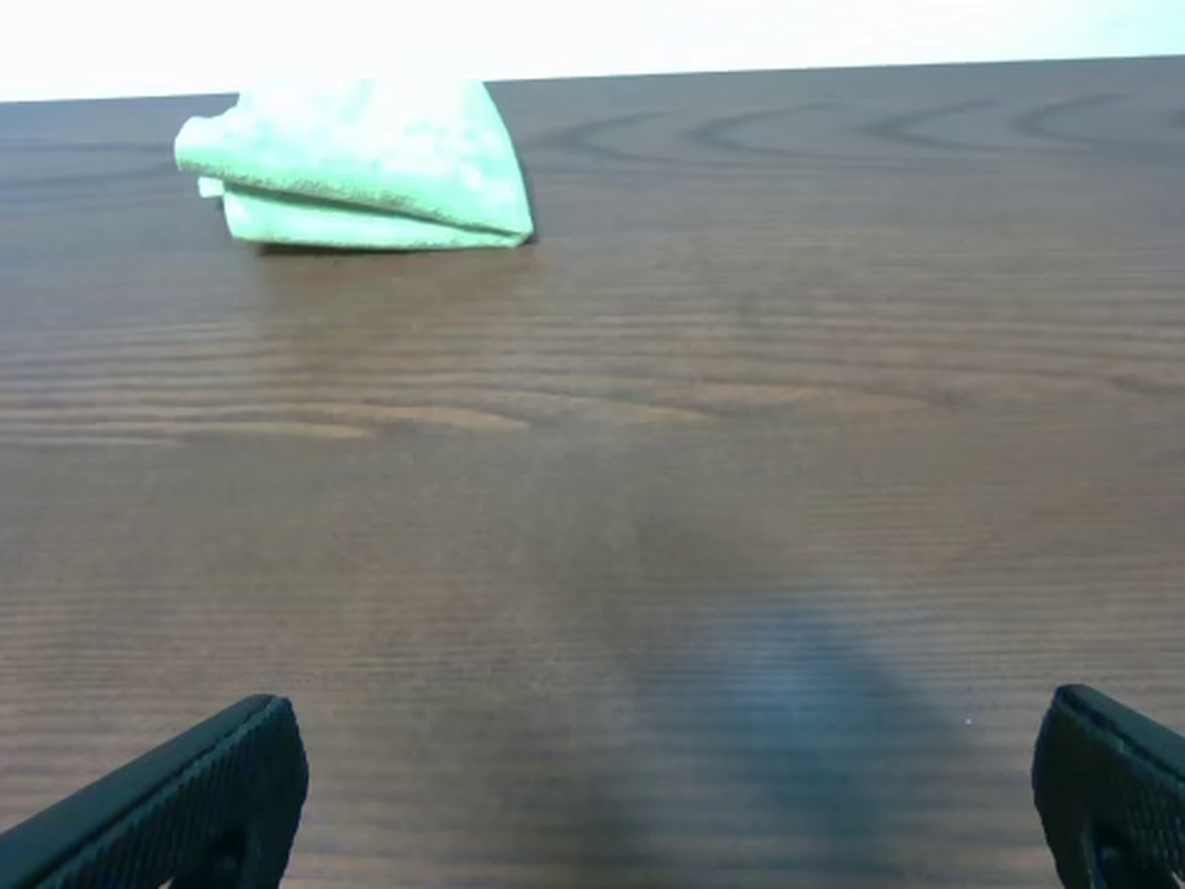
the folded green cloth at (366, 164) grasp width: 8 cm
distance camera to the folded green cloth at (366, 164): 38 cm
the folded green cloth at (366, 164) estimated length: 15 cm
